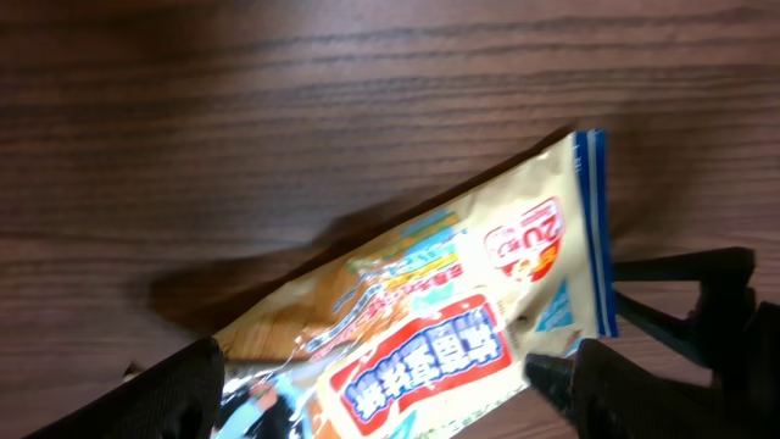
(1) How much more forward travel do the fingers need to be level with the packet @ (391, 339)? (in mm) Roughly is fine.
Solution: 73
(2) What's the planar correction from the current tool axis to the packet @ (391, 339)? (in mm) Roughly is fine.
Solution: right 1, down 61
